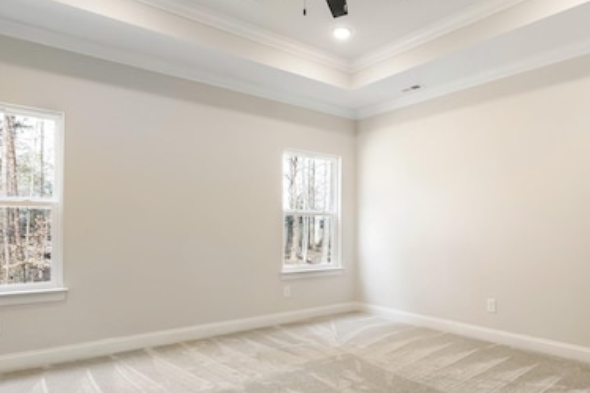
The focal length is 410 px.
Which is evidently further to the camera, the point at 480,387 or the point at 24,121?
the point at 24,121

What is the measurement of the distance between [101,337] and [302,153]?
2.92 metres

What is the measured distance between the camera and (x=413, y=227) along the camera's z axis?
15.7 ft

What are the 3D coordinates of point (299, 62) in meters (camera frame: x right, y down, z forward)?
(0.10, -1.37, 4.52)

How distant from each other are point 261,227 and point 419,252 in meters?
1.87

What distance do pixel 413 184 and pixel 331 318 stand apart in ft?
6.39

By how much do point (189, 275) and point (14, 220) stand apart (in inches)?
57.8

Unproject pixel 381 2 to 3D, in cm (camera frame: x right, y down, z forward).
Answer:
(75, -158, 351)

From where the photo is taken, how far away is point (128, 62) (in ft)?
14.0

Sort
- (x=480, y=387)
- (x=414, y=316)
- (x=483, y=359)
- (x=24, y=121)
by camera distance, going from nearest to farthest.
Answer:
(x=480, y=387) → (x=483, y=359) → (x=24, y=121) → (x=414, y=316)

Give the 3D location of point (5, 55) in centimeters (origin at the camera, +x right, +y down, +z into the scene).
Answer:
(-221, -107, 383)

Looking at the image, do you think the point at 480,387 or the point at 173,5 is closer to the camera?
the point at 480,387

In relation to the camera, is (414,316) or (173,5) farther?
(414,316)

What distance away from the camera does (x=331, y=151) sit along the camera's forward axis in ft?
18.2

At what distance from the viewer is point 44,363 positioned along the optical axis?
3692 millimetres

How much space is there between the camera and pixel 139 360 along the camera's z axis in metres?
3.72

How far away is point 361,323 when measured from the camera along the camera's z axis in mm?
4768

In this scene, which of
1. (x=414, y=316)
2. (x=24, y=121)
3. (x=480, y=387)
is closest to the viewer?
(x=480, y=387)

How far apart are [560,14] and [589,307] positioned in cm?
235

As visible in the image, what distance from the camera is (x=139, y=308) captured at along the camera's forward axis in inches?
162

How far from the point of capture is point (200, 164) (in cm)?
459

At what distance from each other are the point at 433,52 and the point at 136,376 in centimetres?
379

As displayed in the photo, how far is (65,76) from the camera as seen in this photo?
4021mm
